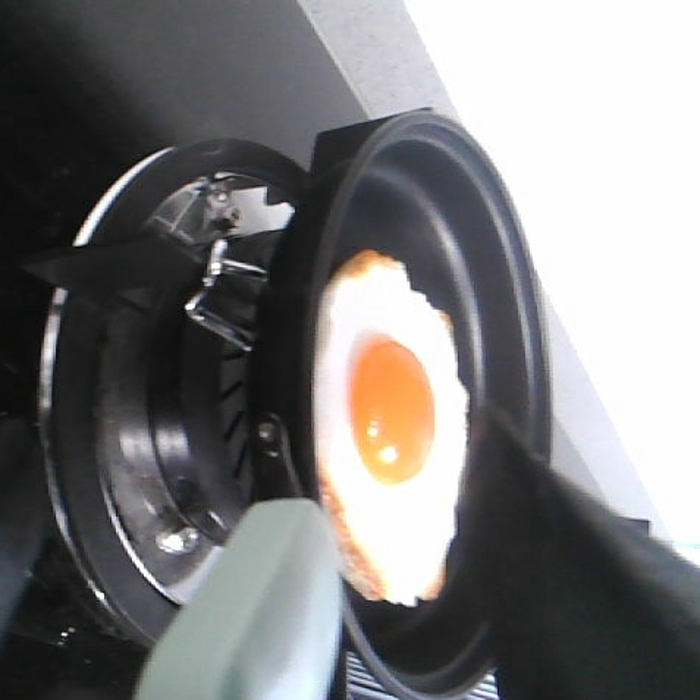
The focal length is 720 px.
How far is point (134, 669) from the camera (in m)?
0.22
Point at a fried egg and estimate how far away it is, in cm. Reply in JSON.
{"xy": [391, 396], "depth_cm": 20.4}
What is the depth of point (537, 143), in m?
0.48
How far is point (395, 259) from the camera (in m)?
0.24
